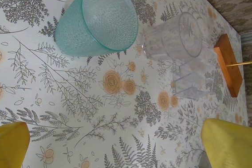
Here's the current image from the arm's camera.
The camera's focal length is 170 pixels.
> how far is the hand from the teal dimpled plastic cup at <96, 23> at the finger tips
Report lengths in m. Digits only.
0.182
